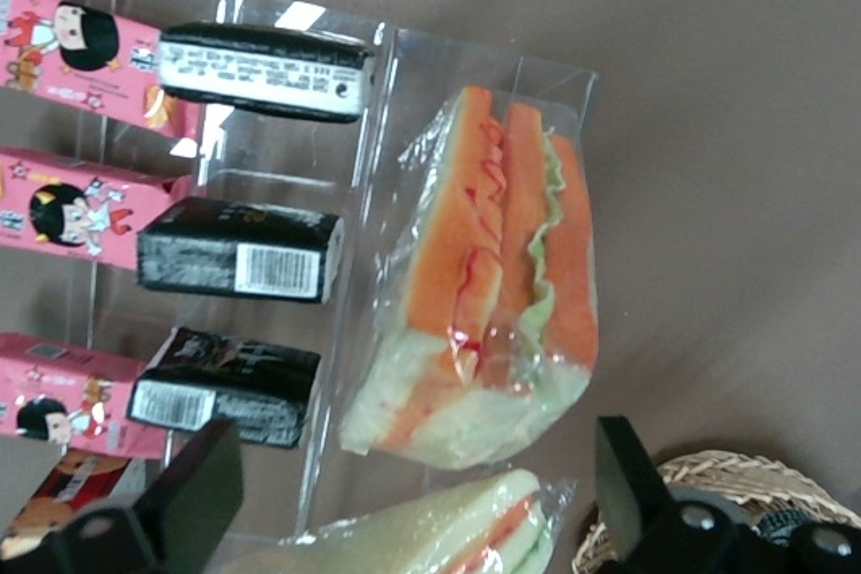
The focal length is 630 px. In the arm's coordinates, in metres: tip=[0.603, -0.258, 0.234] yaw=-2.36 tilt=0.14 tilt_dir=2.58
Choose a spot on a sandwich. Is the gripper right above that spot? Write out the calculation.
Sandwich: at (482, 359)
Where the gripper would land: (423, 424)
Offset right in the image ≈ 0.014 m
Offset up in the image ≈ 0.023 m
Image right, in the arm's axes = (cos(yaw), sin(yaw)) = (cos(-2.36), sin(-2.36)) = (-0.710, -0.704)
Image up, in the arm's axes = (-sin(yaw), cos(yaw)) = (0.704, -0.710)
Move = offset right × image right + offset up × image up = 0.014 × (-0.710, -0.704) + 0.023 × (0.704, -0.710) = (0.006, -0.026) m
New position = tip + move = (0.603, -0.258) + (0.006, -0.026) = (0.609, -0.284) m
Distance to move = √(0.006² + (-0.026)²) = 0.027 m
Lined up (within 0.02 m)? 0.027 ≥ 0.02, so no
